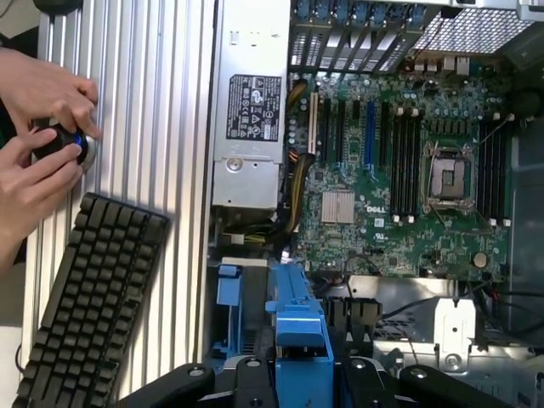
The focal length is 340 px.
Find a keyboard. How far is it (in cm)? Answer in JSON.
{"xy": [90, 306], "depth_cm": 46.2}
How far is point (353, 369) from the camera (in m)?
0.108
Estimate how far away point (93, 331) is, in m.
0.457
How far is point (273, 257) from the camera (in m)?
0.410
